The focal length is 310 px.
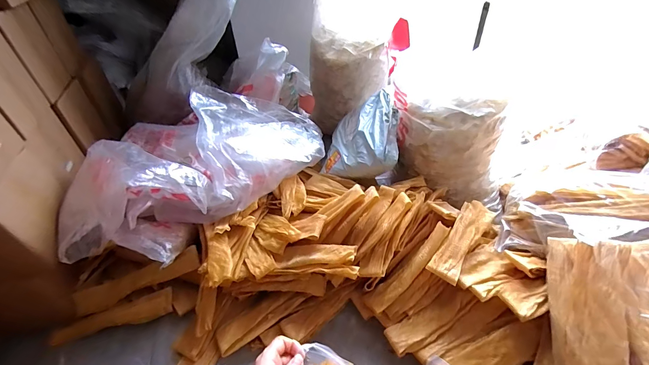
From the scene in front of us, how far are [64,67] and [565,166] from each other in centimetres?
171.8

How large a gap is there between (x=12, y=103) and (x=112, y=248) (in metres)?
0.446

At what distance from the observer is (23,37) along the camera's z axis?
799 millimetres

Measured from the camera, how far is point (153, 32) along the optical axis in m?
1.316

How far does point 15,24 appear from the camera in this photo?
0.773m

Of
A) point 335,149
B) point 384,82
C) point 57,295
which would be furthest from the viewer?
point 384,82

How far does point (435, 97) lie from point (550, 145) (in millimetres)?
621

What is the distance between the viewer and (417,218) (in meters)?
0.914

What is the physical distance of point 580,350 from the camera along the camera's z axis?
63.4cm

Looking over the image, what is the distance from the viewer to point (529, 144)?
4.383 ft

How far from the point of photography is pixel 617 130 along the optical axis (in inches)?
42.37

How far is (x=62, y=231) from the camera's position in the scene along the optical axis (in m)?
0.776

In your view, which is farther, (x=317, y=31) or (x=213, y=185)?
(x=317, y=31)

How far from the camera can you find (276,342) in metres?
0.394

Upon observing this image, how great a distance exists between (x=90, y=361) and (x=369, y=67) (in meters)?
1.307

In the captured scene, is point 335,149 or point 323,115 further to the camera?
point 323,115

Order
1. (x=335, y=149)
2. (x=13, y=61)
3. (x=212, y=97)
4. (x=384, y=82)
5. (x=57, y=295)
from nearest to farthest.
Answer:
(x=13, y=61), (x=57, y=295), (x=212, y=97), (x=335, y=149), (x=384, y=82)

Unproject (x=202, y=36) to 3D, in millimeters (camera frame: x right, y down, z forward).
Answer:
(-418, -500, 1072)

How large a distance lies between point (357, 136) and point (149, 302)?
83.2 cm

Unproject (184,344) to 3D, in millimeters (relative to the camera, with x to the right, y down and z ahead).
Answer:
(-365, 422, 819)

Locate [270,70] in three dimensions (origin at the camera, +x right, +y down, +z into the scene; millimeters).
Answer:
(-202, -413, 1163)

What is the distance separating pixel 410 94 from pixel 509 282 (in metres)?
0.610

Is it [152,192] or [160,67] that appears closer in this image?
[152,192]
